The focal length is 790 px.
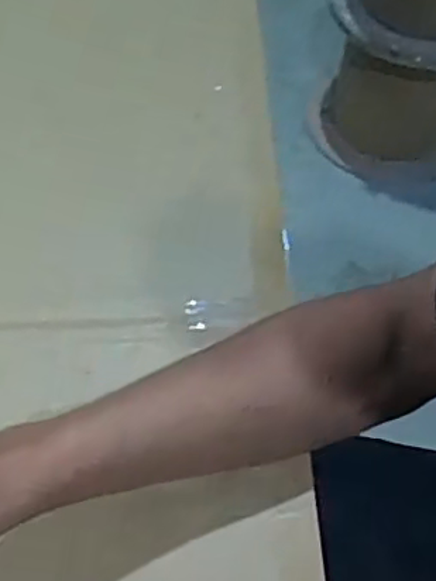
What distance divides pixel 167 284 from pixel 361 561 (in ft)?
0.769

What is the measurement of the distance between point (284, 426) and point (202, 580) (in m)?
0.102

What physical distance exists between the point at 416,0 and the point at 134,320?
1139 millimetres

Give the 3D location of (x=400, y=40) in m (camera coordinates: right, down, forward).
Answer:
(0.304, -0.421, 1.367)

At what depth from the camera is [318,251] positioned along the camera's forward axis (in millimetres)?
1424

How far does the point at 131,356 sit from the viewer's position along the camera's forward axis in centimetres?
52.9

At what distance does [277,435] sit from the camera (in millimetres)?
439

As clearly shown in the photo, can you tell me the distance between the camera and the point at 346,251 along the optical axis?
1.450 meters

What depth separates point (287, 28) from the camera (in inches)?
63.36

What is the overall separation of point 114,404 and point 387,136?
1.297 m

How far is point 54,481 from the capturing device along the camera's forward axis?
386mm

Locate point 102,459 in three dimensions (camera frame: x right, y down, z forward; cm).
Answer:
(-5.9, 8.6, 39.6)

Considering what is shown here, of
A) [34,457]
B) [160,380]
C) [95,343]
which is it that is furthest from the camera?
[95,343]

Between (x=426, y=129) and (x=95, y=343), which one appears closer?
(x=95, y=343)

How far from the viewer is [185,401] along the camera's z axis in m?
0.415

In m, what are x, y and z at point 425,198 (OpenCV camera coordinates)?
(0.406, -0.180, 1.592)

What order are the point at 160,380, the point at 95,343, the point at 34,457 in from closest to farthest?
1. the point at 34,457
2. the point at 160,380
3. the point at 95,343

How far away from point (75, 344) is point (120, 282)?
5.5 cm

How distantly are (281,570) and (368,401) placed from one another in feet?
0.361

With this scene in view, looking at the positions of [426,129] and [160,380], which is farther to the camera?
[426,129]

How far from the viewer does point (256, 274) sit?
22.07 inches

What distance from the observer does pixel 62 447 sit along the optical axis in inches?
15.34

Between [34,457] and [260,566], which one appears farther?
[260,566]
